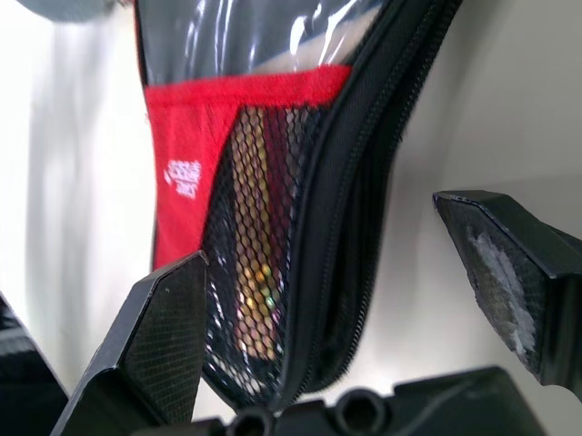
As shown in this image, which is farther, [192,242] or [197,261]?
[192,242]

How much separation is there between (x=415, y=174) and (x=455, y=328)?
0.142ft

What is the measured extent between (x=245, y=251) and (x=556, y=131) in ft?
0.292

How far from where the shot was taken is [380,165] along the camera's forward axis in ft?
0.326

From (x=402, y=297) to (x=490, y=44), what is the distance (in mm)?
71

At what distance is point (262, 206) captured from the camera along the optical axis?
11.1 centimetres

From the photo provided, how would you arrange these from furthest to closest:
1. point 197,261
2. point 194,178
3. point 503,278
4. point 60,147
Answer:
point 60,147 > point 194,178 > point 197,261 > point 503,278

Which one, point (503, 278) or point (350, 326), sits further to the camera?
point (350, 326)

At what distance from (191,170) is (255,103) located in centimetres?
4.5

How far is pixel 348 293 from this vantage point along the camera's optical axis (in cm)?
10.7

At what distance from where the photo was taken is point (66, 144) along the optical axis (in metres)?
0.288

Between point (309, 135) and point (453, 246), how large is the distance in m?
0.049

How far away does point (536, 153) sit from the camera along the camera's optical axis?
0.283 feet

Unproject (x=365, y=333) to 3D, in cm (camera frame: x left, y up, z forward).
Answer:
(-2.5, -3.6, 11.2)

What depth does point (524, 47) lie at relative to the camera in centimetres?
8.7

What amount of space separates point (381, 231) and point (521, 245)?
46 mm

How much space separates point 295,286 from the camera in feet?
0.347

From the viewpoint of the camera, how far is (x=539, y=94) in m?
0.086

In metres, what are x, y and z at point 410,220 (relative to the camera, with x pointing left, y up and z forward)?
(-0.036, -0.001, 0.104)

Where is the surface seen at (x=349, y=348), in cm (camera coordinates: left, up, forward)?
(-2.0, -4.2, 11.4)

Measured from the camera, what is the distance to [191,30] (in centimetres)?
14.2

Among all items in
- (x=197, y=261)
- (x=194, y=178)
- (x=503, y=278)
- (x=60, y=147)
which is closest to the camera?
(x=503, y=278)

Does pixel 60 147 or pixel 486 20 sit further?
pixel 60 147
